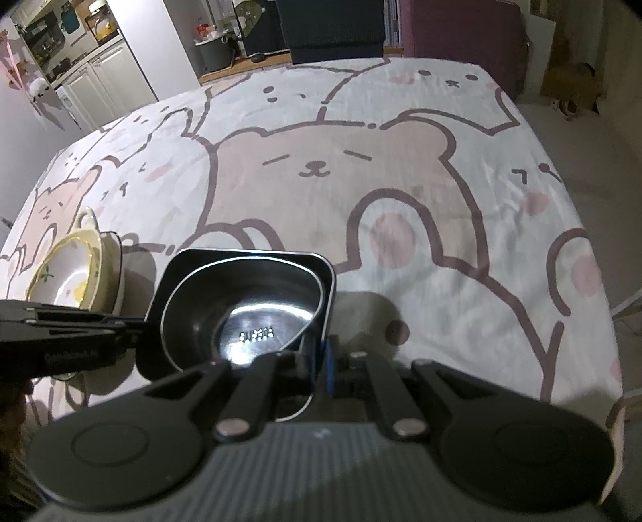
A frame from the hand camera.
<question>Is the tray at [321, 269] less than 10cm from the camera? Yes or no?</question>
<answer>No</answer>
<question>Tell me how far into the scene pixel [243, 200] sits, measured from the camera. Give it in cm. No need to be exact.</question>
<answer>About 33cm from the camera.</answer>
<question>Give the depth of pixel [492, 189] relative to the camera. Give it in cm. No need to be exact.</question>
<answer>It's about 28cm away.</answer>
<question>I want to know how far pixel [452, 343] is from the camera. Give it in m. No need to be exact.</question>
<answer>Around 0.22m.</answer>
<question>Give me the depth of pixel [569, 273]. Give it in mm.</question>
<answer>220mm from the camera.</answer>
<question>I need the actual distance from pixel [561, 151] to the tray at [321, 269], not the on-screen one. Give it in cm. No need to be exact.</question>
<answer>Around 198cm.</answer>
